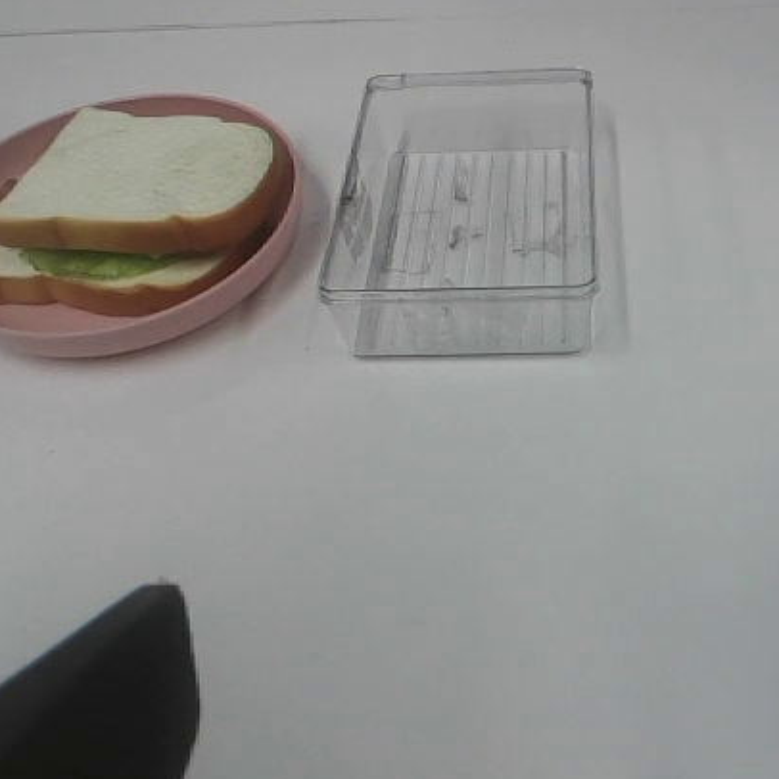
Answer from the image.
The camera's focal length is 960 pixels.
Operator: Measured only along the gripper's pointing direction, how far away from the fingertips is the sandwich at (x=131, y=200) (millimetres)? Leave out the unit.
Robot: 392
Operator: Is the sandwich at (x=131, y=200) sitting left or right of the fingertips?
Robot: left
